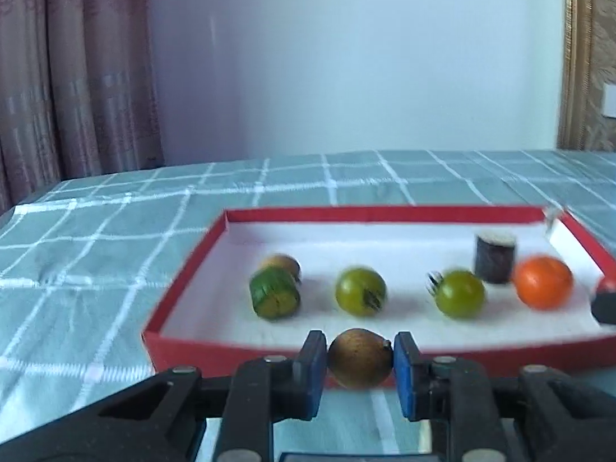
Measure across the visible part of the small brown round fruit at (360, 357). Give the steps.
Real size ≈ 2.1 cm
Edge pixels: (360, 328), (360, 389)
Size in the image = 389 - 328 = 61 px
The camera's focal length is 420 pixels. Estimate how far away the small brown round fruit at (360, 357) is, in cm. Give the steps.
Distance from the camera = focal length · real size / size in the image = 420 · 2.1 / 61 = 14.5 cm
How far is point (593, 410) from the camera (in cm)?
7.4
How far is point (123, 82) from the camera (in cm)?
105.6
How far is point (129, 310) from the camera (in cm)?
28.4
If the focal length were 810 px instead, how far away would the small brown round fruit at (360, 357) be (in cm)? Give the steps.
Distance from the camera = focal length · real size / size in the image = 810 · 2.1 / 61 = 27.9 cm
